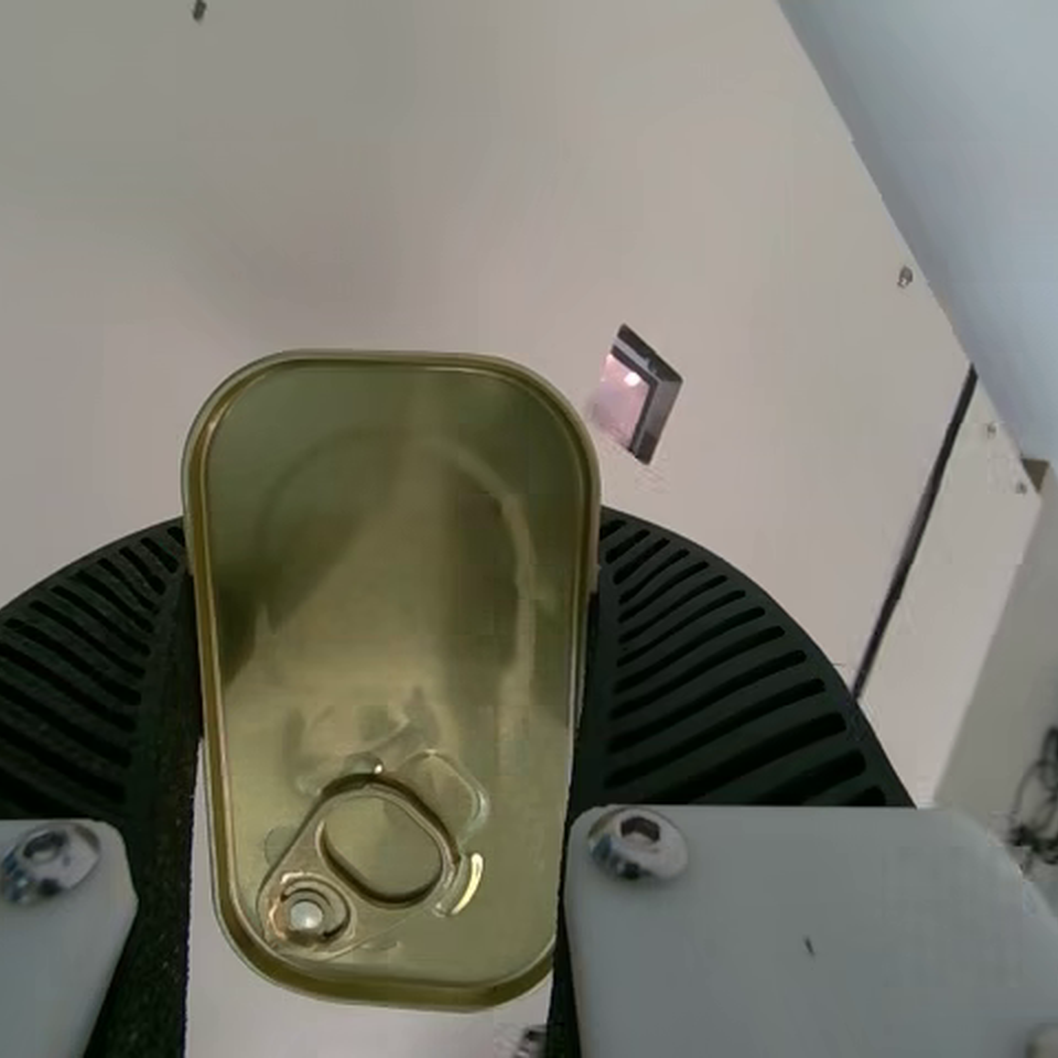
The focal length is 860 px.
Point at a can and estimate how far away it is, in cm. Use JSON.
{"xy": [393, 512], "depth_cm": 11.5}
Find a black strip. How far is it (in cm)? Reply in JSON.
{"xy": [970, 384], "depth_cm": 74.0}
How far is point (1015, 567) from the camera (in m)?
0.911
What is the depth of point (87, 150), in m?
0.254
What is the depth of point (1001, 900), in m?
0.062
